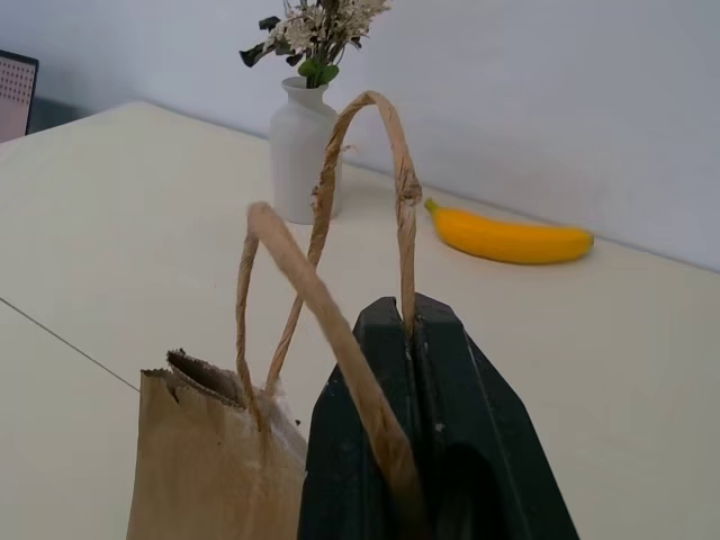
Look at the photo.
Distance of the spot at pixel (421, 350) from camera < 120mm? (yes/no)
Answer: Yes
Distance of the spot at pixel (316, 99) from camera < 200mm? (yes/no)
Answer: No
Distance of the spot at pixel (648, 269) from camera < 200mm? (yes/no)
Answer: No
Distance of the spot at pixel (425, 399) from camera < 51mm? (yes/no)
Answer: No
